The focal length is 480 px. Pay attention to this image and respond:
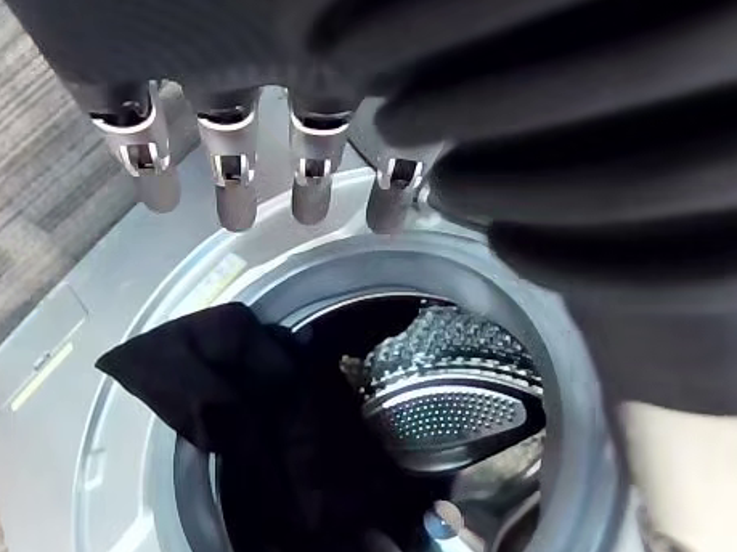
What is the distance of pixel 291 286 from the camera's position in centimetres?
45.5

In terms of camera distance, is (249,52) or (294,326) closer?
(249,52)

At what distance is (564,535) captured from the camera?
26.3 cm

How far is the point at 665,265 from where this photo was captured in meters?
0.07

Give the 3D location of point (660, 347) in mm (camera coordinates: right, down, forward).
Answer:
(44, 11, 79)

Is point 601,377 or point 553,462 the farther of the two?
point 553,462

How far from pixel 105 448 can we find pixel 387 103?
17.16 inches

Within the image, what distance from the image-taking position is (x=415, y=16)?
0.06m

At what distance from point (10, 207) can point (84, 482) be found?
0.35 metres

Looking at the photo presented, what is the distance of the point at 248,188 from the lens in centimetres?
17.2

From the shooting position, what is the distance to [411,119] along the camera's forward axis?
0.08 meters

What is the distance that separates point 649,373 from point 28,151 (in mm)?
646

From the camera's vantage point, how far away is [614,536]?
25.6cm

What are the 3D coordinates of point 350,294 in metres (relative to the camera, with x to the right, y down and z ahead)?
(-0.018, 0.018, 0.473)

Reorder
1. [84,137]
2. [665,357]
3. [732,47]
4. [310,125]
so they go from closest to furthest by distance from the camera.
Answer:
1. [732,47]
2. [665,357]
3. [310,125]
4. [84,137]

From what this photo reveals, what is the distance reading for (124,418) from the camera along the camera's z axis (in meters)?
0.41

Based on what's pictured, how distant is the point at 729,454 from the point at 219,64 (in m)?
0.13

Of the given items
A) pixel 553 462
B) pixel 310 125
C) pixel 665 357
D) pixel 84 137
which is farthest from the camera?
pixel 84 137

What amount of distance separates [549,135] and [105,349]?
0.50 meters

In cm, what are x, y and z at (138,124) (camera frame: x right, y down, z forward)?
(-5.8, -3.8, 11.8)

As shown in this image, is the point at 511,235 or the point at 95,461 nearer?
the point at 511,235

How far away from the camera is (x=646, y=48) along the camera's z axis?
5.2cm

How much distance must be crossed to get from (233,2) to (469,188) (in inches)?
1.87
